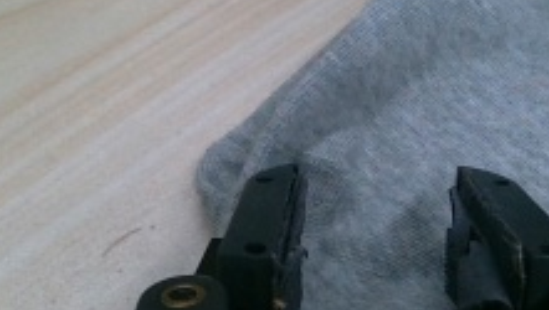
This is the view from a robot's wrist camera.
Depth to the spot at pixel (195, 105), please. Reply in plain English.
Seen from the camera, the spot at pixel (195, 105) lies at a depth of 5.5 inches.
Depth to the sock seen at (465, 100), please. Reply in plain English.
Seen from the camera, the sock seen at (465, 100) lies at a depth of 5.0 inches.
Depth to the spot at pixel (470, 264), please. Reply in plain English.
Seen from the camera, the spot at pixel (470, 264) lies at a depth of 3.1 inches.
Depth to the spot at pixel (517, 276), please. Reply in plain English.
Seen from the camera, the spot at pixel (517, 276) lies at a depth of 2.7 inches.
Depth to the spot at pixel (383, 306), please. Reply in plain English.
Seen from the camera, the spot at pixel (383, 306) lies at a depth of 3.7 inches.
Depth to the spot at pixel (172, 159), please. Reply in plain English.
Seen from the camera, the spot at pixel (172, 159) lies at a depth of 5.1 inches.
